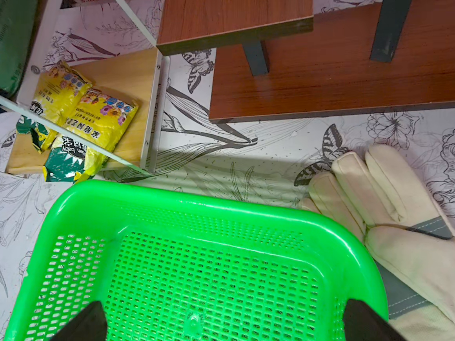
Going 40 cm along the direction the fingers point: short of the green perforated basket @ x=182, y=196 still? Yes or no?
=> No.
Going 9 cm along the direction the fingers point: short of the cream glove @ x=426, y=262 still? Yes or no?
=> Yes.
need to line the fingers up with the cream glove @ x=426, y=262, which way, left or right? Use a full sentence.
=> Measured against the claw, the cream glove @ x=426, y=262 lies right.
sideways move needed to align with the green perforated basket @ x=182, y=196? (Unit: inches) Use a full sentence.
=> Centering the tool tip on the green perforated basket @ x=182, y=196 calls for a sideways translation of 1.8 in left.
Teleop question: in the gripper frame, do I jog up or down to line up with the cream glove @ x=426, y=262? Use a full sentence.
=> In the gripper's own frame, pointing straight at the cream glove @ x=426, y=262 requires the gripper to move down.
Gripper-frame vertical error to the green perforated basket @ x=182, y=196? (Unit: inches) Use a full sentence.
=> For the arm to point straight at the green perforated basket @ x=182, y=196, its up/down shift in the gripper's own frame is 2.4 in down.
